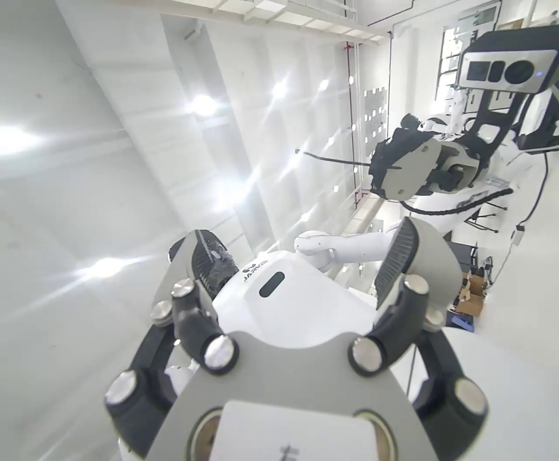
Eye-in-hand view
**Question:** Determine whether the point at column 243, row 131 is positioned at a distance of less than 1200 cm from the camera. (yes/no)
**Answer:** yes

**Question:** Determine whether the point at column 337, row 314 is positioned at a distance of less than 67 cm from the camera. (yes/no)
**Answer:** yes

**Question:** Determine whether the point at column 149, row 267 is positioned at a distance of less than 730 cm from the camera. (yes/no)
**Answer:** yes

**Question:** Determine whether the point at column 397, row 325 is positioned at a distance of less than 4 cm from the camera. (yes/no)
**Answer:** no

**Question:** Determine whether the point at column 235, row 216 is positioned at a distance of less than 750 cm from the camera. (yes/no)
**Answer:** yes

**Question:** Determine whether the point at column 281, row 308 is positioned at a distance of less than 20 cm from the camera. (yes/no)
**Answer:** no

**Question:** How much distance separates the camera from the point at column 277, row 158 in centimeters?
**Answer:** Maybe 542 cm.

